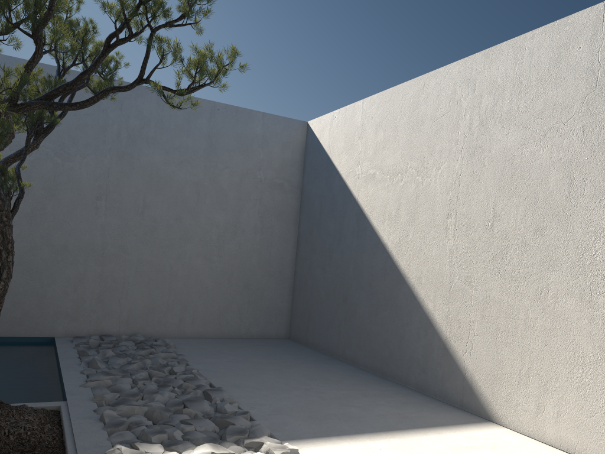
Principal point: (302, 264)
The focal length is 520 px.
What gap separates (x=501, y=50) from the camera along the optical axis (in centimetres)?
387

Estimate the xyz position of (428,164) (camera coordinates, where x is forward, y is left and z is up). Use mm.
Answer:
(4510, -1083, 870)

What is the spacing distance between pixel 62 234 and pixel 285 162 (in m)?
2.70

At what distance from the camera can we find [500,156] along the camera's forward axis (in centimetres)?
381

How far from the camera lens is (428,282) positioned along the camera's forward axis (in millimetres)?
4403

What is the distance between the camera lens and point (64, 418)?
9.96ft

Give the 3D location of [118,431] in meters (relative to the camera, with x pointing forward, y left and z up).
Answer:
(2.89, 1.02, -0.92)

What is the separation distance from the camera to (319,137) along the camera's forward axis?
6296 millimetres

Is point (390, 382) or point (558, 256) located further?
point (390, 382)

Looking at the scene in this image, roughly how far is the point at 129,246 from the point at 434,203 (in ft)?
10.8

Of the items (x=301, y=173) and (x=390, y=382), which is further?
(x=301, y=173)

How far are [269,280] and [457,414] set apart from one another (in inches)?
127

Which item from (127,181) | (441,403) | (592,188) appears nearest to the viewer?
(592,188)

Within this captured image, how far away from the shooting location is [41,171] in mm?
5277

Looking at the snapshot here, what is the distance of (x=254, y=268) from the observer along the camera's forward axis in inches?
251

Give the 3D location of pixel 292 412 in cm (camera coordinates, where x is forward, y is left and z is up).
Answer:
(351, 7, -99)

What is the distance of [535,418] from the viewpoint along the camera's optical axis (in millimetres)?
3399

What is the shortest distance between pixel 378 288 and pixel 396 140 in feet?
4.63

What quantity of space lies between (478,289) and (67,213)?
4098 millimetres

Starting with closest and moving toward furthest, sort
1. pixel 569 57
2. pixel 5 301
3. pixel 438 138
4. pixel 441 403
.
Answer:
1. pixel 569 57
2. pixel 441 403
3. pixel 438 138
4. pixel 5 301

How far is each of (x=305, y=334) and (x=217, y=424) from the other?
3.17 metres

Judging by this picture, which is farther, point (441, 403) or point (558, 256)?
point (441, 403)

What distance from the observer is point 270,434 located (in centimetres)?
306
